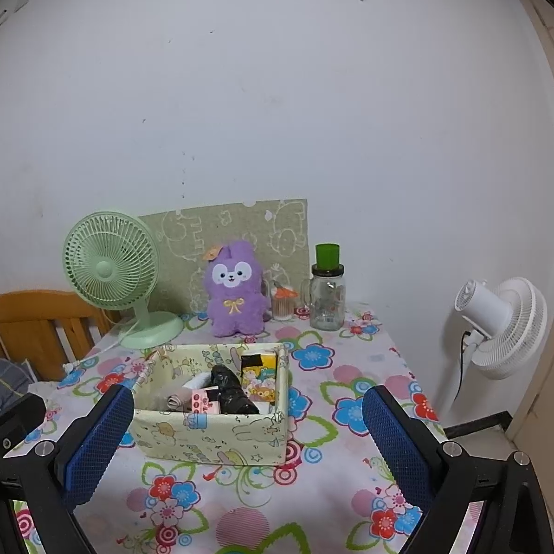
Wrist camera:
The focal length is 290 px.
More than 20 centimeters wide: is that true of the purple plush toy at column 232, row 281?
Nope.
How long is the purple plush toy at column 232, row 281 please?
around 22.1 centimeters
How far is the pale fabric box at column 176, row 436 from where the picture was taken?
That's 30.3 centimeters.
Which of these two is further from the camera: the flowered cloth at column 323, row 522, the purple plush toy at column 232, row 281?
That's the purple plush toy.
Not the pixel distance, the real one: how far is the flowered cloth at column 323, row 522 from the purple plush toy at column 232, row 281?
approx 50.7 centimeters
